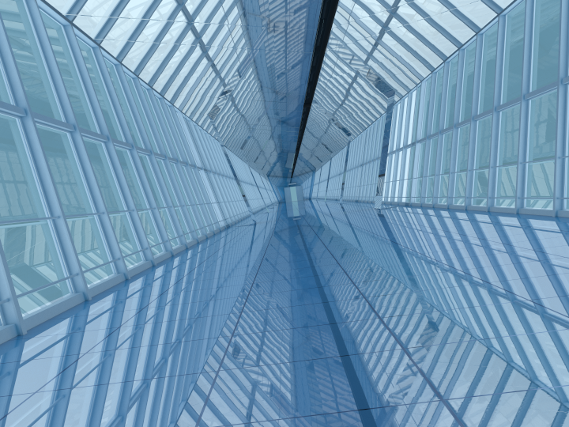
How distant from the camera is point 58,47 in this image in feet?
97.8

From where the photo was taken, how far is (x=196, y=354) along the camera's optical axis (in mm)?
4603

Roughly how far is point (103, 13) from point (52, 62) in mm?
1623

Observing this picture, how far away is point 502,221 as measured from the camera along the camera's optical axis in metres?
12.7

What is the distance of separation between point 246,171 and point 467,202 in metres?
28.6

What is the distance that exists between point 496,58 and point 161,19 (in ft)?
28.5

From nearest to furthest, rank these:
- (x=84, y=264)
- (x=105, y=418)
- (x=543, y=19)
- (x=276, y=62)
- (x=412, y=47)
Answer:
(x=105, y=418), (x=276, y=62), (x=412, y=47), (x=84, y=264), (x=543, y=19)

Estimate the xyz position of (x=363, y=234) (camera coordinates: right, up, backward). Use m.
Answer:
(1.49, -0.34, -13.69)

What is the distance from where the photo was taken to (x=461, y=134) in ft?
108

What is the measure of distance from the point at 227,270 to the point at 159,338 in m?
4.45

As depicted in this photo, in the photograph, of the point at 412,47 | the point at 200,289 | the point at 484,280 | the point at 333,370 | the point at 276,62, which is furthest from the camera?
the point at 412,47

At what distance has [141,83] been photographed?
62.7 ft

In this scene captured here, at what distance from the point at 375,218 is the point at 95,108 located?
955 centimetres

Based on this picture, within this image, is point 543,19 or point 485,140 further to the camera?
point 543,19

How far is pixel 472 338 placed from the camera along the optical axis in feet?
13.6

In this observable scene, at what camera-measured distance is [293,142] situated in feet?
124

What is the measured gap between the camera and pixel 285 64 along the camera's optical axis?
14.9 meters

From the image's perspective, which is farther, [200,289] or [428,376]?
[200,289]

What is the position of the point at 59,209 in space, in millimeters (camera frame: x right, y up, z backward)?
(-2654, 32, -8223)

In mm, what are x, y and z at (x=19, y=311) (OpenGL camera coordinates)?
(-2297, -813, -6286)

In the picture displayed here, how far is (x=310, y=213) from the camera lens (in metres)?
31.5

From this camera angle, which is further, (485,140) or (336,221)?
(485,140)

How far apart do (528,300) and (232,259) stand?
6.90 meters
